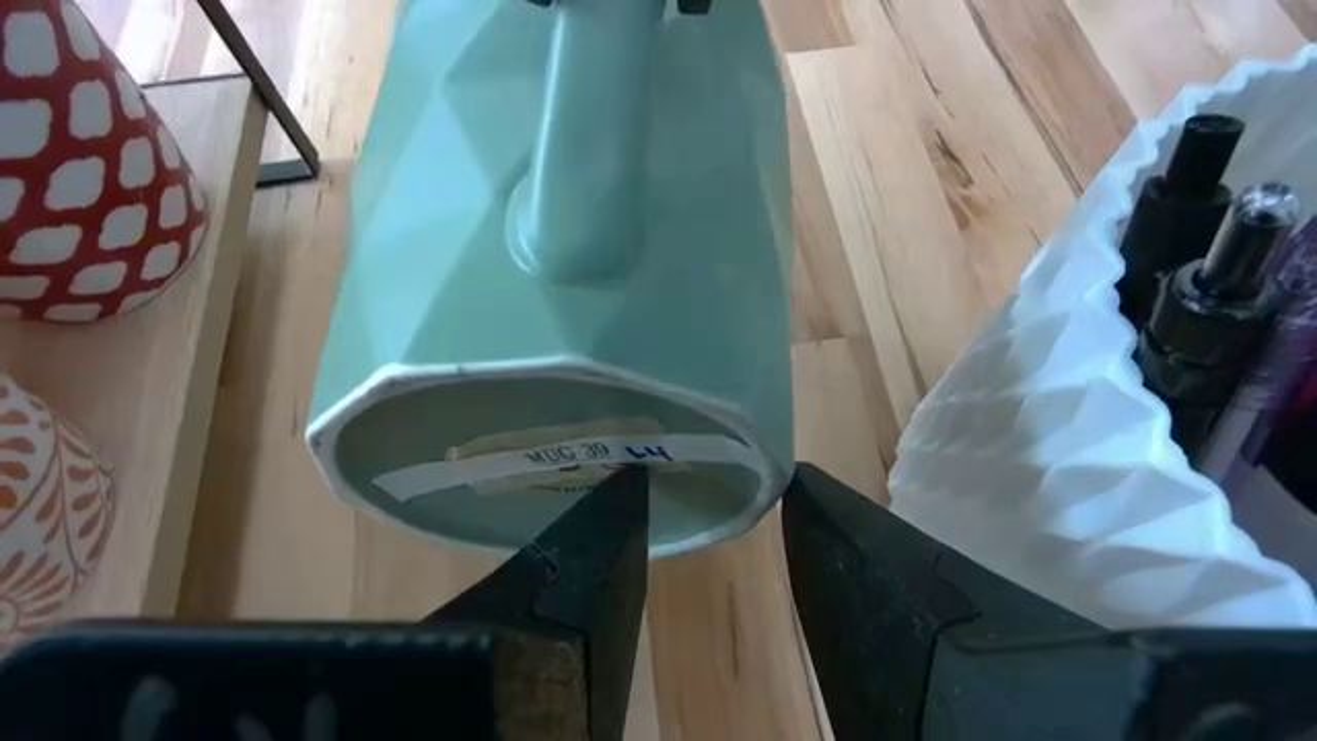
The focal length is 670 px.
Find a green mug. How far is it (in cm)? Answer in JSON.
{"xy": [560, 340], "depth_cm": 7.5}
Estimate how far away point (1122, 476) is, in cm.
9.0
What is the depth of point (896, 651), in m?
0.066
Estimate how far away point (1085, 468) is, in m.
0.097
